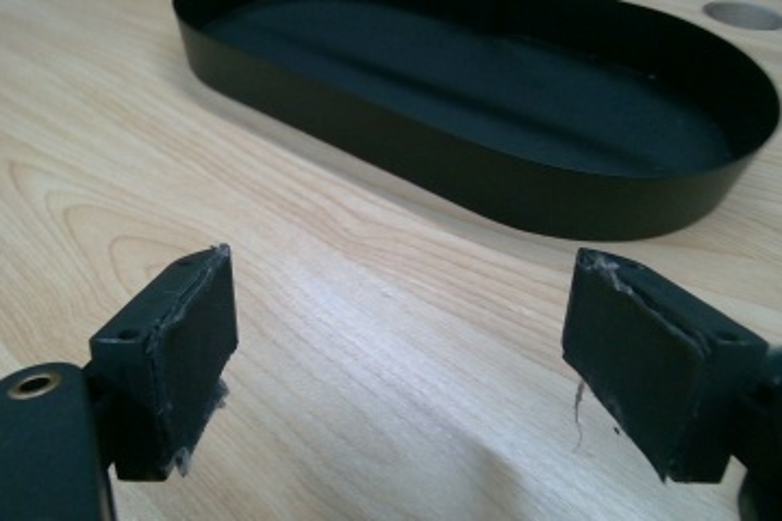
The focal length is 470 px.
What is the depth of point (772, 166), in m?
0.201
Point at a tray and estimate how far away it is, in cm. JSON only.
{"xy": [555, 205], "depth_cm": 16.2}
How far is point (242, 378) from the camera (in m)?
0.133
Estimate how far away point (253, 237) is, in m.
0.171
